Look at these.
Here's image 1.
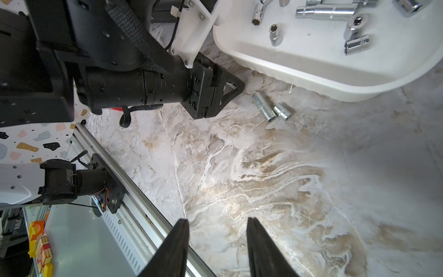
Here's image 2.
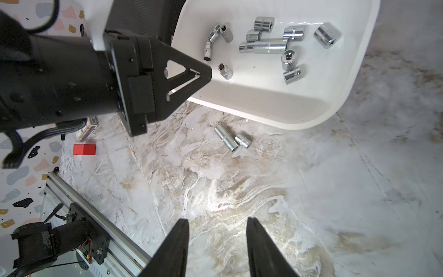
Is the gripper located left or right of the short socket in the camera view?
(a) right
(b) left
(b) left
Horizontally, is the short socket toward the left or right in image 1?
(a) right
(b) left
(a) right
